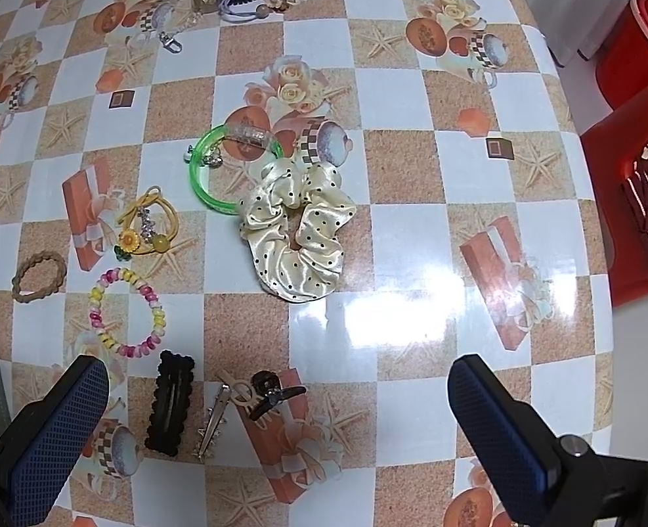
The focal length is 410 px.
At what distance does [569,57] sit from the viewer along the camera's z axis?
38.62 inches

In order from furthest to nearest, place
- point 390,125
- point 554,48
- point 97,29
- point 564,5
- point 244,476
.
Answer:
point 554,48
point 564,5
point 97,29
point 390,125
point 244,476

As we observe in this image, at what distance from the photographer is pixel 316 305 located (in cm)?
29.7

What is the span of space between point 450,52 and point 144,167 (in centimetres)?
30.7

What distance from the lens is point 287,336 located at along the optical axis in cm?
29.2

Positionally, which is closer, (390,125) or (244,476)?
(244,476)

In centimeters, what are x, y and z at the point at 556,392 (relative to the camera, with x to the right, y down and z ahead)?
(19.1, 10.5, 27.9)

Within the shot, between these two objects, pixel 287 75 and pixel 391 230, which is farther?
pixel 287 75

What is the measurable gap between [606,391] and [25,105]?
0.64 m

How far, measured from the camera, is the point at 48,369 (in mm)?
281

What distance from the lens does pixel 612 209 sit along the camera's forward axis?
710mm

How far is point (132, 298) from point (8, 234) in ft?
0.52

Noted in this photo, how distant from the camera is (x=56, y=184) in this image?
31.2cm

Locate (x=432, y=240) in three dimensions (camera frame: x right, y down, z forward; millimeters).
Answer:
(84, -17, 307)

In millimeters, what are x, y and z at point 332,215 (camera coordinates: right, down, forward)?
(6, -32, 269)

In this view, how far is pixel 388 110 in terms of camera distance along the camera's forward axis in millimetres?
328

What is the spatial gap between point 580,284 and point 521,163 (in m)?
0.12

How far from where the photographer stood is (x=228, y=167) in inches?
12.46

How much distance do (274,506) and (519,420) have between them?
0.821 feet

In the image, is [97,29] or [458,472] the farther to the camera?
[97,29]

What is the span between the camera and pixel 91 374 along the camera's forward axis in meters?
0.10

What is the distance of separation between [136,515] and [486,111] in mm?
460

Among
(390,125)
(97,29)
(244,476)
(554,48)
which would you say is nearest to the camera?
(244,476)
